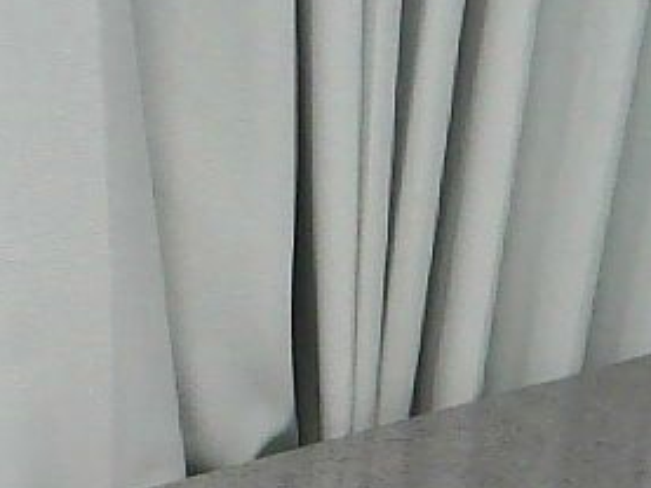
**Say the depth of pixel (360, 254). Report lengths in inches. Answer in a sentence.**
Along the camera's viewing axis, pixel (360, 254) is 30 inches out.

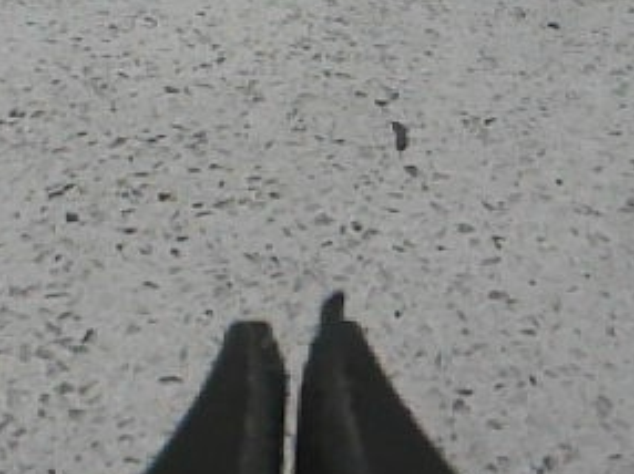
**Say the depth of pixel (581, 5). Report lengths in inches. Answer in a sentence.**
Along the camera's viewing axis, pixel (581, 5) is 11 inches out.

